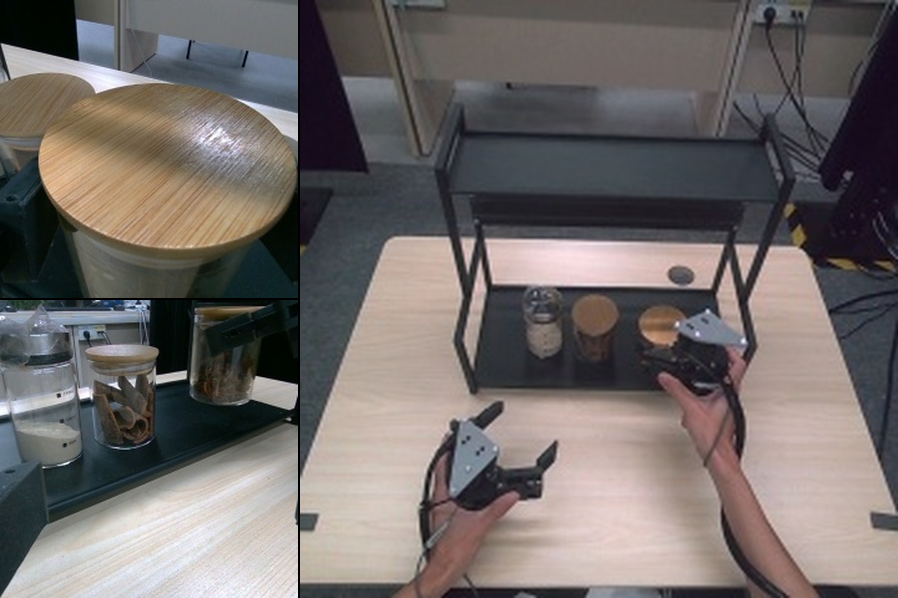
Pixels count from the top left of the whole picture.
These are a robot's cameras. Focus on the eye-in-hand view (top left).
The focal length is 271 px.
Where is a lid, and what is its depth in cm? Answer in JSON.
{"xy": [166, 165], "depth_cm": 5.8}
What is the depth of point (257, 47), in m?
1.37
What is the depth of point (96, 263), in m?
0.06
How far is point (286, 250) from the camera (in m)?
0.07
